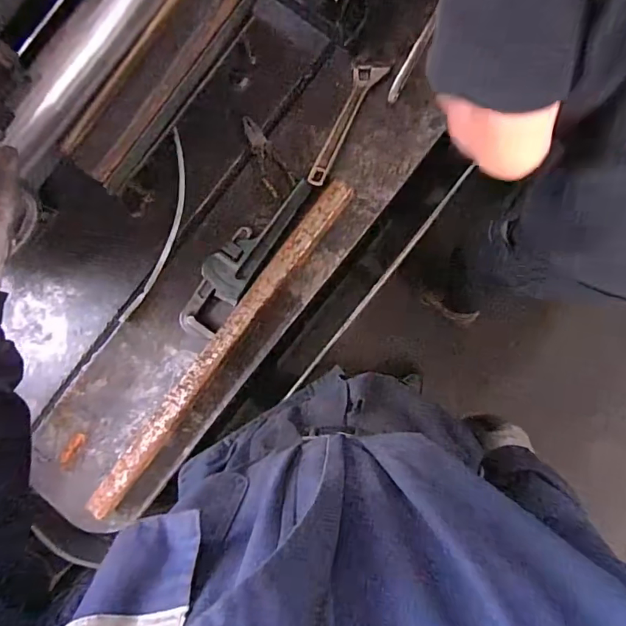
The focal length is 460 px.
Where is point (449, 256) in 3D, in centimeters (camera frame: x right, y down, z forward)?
(46.4, -19.3, 154.7)

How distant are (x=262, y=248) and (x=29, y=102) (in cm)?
43.4

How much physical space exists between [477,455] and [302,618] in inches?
16.44

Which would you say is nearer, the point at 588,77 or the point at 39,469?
the point at 39,469

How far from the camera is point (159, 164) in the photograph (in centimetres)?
95.5

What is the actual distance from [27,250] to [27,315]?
17.8 cm

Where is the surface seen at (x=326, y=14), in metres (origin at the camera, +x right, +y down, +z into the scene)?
(0.026, -0.564, 0.861)

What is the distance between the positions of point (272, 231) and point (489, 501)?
2.234 ft

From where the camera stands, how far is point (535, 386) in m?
1.586

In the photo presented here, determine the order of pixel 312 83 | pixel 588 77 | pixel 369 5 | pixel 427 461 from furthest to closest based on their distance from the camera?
pixel 588 77 → pixel 312 83 → pixel 369 5 → pixel 427 461

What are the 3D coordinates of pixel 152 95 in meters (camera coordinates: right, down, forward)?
(-0.266, -0.359, 0.755)

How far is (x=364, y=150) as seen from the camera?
908mm

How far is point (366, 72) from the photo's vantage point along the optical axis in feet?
2.915

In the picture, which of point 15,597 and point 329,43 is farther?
point 329,43

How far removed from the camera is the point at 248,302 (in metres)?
0.857

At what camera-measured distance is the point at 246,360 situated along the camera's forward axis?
92.2cm

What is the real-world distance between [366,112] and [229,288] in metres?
0.441

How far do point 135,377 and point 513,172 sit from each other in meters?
0.787

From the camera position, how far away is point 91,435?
948 millimetres

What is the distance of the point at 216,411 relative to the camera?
0.923m

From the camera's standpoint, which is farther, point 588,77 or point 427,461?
point 588,77

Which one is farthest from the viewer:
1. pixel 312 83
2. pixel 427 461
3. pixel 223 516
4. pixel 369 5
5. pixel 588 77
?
pixel 588 77

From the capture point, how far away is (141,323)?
946 millimetres
